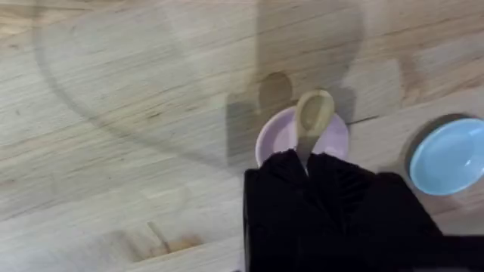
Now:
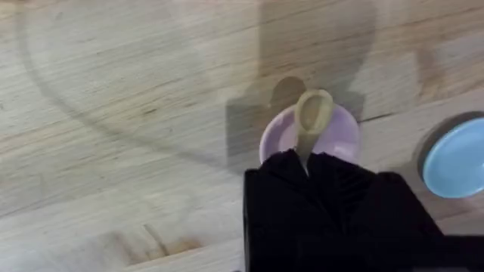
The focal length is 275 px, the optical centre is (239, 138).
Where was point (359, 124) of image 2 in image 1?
[348, 126]
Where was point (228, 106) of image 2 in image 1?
[227, 110]
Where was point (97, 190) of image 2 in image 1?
[104, 189]
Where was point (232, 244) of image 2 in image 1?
[232, 241]
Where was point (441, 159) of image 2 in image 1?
[426, 158]
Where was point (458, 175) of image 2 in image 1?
[443, 173]
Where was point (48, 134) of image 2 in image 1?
[60, 137]
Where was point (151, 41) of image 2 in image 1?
[156, 52]
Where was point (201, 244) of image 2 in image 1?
[202, 241]
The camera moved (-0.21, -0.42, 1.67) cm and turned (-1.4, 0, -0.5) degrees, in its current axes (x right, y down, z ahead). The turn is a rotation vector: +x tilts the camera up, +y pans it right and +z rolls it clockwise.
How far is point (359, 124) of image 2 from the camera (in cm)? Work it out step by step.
Match in image 1: (348, 126)
Lens distortion: small
Without the rotation = (348, 126) rotated by (1.4, 0, 0.5) degrees = (348, 120)
Disparity in x = 348 - 359 = -11 px
Pixels from centre = 348 - 239 = 109 px
Depth = (focal length * move right - pixels from centre * move ahead) / disparity = (275 * (-0.21) - 109 * 1.67) / (-11) = (-57.75 - 182.03) / (-11) = -239.78 / (-11) = 21.8 cm
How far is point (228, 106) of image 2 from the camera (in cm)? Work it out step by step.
Match in image 1: (227, 110)
Lens distortion: small
Without the rotation = (227, 110) rotated by (1.4, 0, 0.5) degrees = (227, 103)
Disparity in y = 103 - 106 = -3 px, too small to triangulate
Depth by eye: about 20.7 cm
